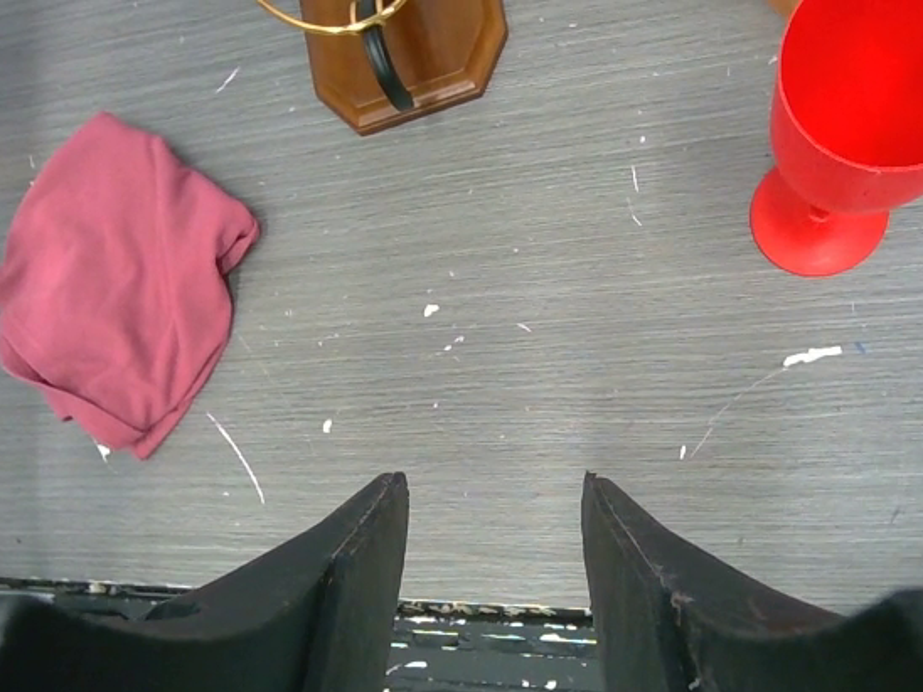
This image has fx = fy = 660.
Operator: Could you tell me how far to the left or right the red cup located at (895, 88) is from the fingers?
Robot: Right by 0.174 meters.
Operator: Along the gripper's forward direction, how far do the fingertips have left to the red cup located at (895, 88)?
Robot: 0.211 meters.
